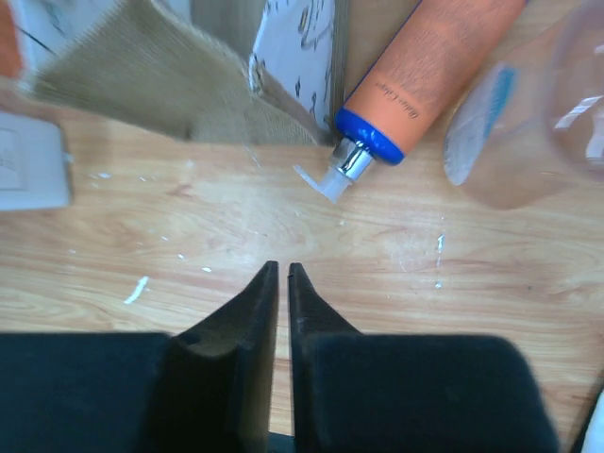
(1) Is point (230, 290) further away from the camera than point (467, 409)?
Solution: Yes.
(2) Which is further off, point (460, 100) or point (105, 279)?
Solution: point (105, 279)
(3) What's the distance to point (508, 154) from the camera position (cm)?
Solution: 15.2
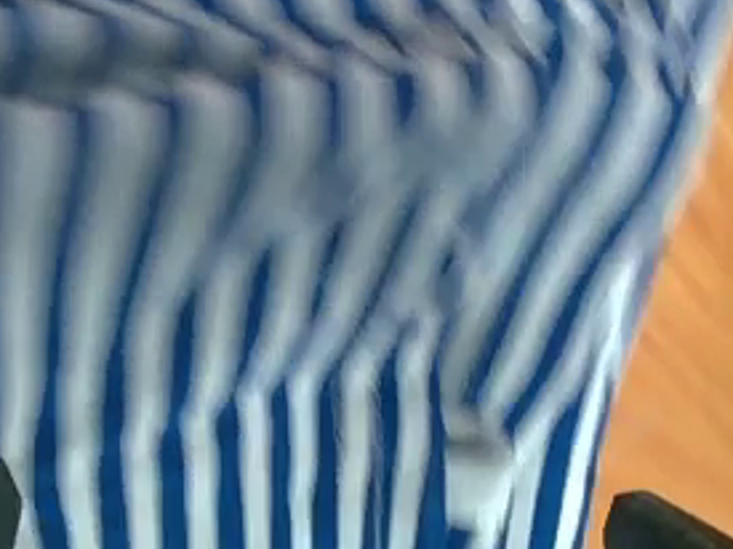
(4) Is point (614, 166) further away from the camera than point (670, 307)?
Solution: No.
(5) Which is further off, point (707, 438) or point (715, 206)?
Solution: point (707, 438)
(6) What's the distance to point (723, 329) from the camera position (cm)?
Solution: 24.1
